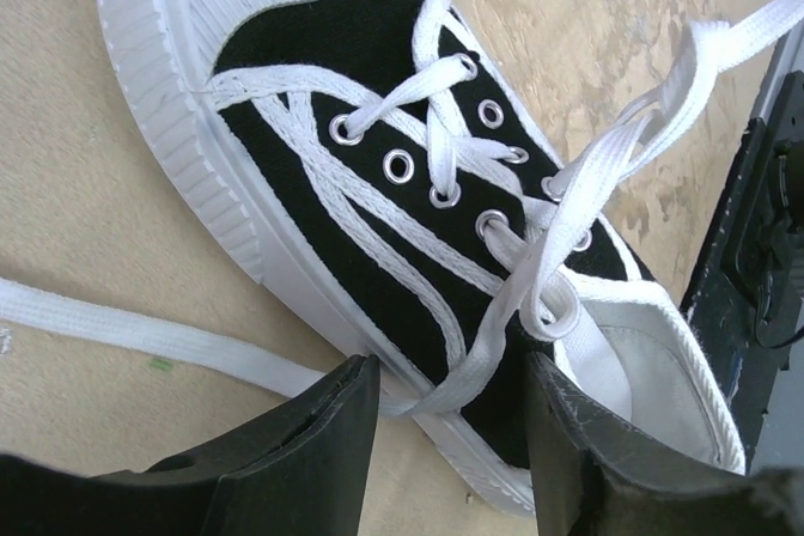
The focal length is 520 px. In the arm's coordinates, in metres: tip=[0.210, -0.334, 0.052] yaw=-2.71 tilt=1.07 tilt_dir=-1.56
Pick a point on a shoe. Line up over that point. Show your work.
Shoe: pixel (365, 169)
Spot straight below the gripper: (449, 365)
Gap right in the picture ≈ -0.031 m
Gap up in the picture ≈ 0.050 m
Picture right, in the arm's axes = (cos(yaw), sin(yaw)) = (cos(-2.71), sin(-2.71)) = (-0.908, -0.418)
Picture up, in the arm's axes = (-sin(yaw), cos(yaw)) = (0.418, -0.908)
Move = gap right * picture right + gap up * picture up = -0.031 * (-0.908, -0.418) + 0.050 * (0.418, -0.908) = (0.049, -0.032) m
New position = tip + move = (0.210, -0.334) + (0.049, -0.032) = (0.259, -0.366) m
Distance to move = sqrt(0.049^2 + (-0.032)^2) = 0.059 m
Lined up already (within 0.02 m)? 0.059 >= 0.02, so no
